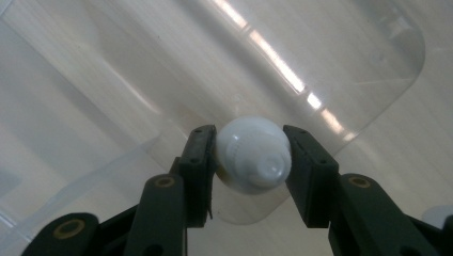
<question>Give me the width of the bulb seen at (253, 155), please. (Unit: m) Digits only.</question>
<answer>0.028</answer>
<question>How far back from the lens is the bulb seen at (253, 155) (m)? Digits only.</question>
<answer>0.080</answer>
